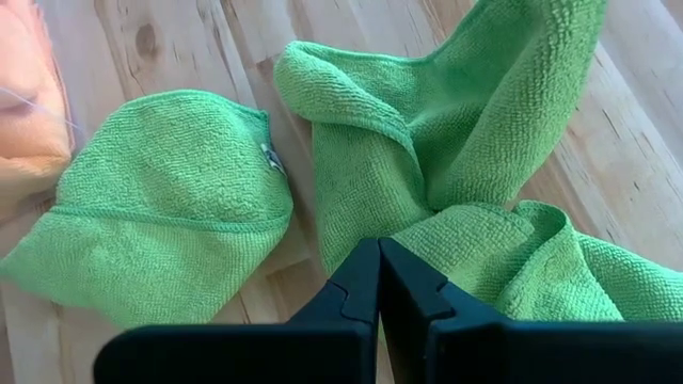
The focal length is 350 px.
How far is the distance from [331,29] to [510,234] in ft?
0.607

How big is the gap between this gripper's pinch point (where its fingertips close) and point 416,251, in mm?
45

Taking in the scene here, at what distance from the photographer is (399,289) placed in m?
0.076

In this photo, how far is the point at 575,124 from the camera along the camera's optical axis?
211 mm

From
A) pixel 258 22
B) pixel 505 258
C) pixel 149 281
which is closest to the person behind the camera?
pixel 505 258

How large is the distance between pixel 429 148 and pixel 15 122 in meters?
0.255

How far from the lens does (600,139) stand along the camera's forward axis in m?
0.208

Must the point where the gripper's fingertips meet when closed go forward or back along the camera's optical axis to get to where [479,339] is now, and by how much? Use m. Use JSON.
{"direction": "back", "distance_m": 0.067}

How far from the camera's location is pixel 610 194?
0.661 feet

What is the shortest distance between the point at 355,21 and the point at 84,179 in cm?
19.8

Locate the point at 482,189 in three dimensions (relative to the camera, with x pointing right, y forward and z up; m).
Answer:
(0.061, 0.155, 0.002)

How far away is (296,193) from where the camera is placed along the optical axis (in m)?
0.228

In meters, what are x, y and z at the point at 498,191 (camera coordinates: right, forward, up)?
(0.067, 0.154, 0.001)

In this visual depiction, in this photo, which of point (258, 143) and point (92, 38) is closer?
point (258, 143)

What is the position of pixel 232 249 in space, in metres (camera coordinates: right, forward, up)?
(-0.059, 0.177, -0.029)

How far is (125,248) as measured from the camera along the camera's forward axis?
7.30 inches

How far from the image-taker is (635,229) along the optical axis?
0.645 ft

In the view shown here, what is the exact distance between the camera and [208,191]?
190 millimetres

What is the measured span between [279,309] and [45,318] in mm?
168

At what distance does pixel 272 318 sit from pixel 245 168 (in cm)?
9.5

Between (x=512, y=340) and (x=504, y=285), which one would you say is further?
(x=504, y=285)

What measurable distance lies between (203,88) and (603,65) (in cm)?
26.8

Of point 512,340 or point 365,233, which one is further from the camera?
point 365,233

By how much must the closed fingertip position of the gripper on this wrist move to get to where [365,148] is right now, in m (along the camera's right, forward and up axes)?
(-0.002, 0.060, 0.040)

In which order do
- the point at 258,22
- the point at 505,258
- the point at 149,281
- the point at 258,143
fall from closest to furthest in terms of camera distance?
the point at 505,258 < the point at 149,281 < the point at 258,143 < the point at 258,22

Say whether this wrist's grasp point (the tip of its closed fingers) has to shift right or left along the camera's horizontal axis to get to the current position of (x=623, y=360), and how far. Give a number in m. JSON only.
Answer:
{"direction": "right", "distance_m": 0.018}

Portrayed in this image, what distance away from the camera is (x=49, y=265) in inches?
7.31
